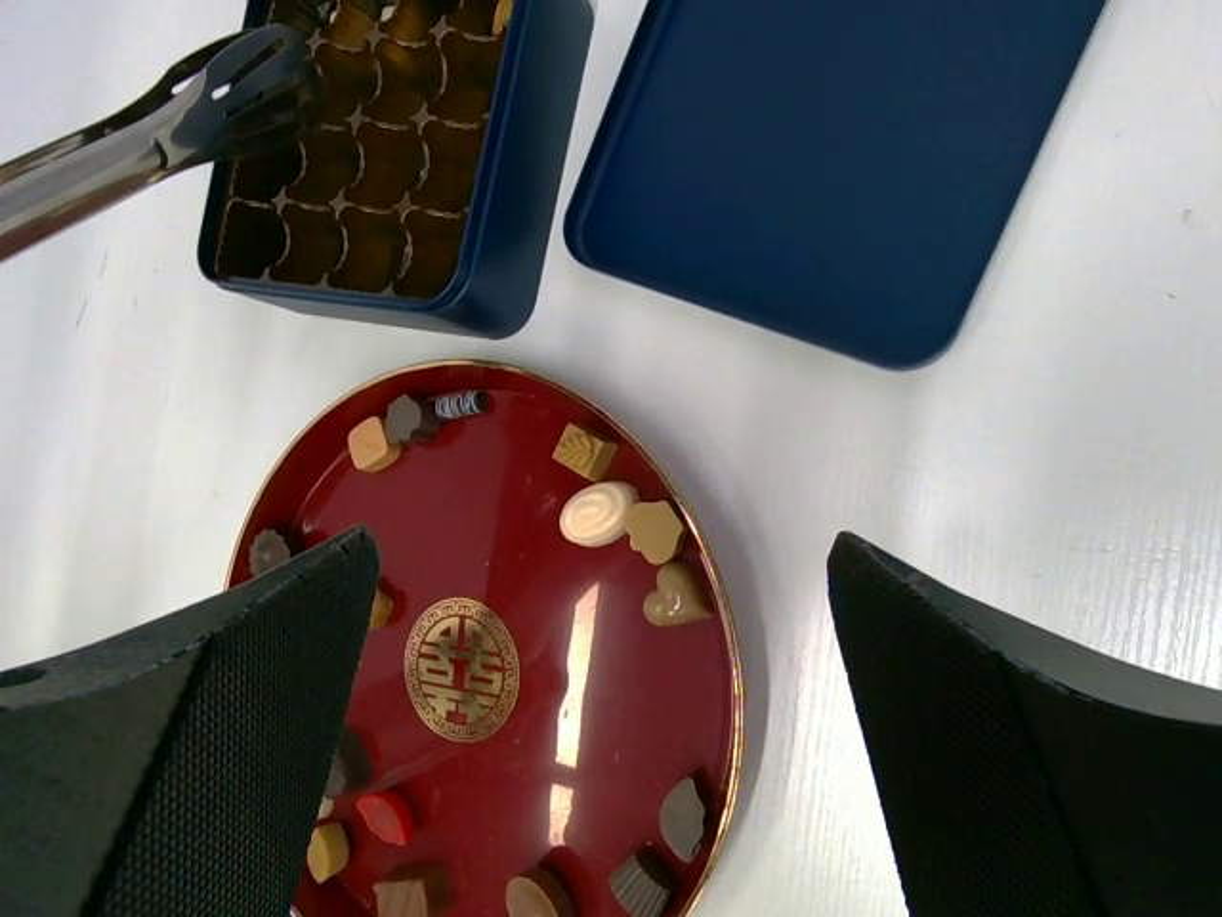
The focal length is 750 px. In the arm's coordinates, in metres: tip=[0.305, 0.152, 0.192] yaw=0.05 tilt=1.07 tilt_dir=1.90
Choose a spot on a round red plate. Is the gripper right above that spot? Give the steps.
Round red plate: pixel (625, 707)
Spot straight below the gripper: (801, 554)
Offset right in the picture ≈ -0.079 m
Offset up in the picture ≈ -0.068 m
Picture right, in the arm's axes = (cos(yaw), sin(yaw)) = (cos(0.05), sin(0.05)) = (0.999, 0.050)
Picture up, in the arm's axes = (-sin(yaw), cos(yaw)) = (-0.050, 0.999)
Move = offset right × picture right + offset up × picture up = -0.079 × (0.999, 0.050) + (-0.068) × (-0.050, 0.999) = (-0.076, -0.072) m
Goal = tip + move = (0.305, 0.152) + (-0.076, -0.072) = (0.229, 0.080) m
Length of the move = √((-0.076)² + (-0.072)²) = 0.105 m
Lined up (within 0.02 m)? 0.105 ≥ 0.02, so no
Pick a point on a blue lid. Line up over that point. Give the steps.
Blue lid: pixel (808, 167)
Spot straight below the gripper: (801, 554)
Offset right in the picture ≈ 0.008 m
Offset up in the picture ≈ 0.165 m
Picture right, in the arm's axes = (cos(yaw), sin(yaw)) = (cos(0.05), sin(0.05)) = (0.999, 0.050)
Picture up, in the arm's axes = (-sin(yaw), cos(yaw)) = (-0.050, 0.999)
Move = offset right × picture right + offset up × picture up = 0.008 × (0.999, 0.050) + 0.165 × (-0.050, 0.999) = (0.000, 0.165) m
Goal = tip + move = (0.305, 0.152) + (0.000, 0.165) = (0.305, 0.317) m
Length of the move = √(0.000² + 0.165²) = 0.165 m
Lined up before moving (within 0.02 m)? 0.165 ≥ 0.02, so no
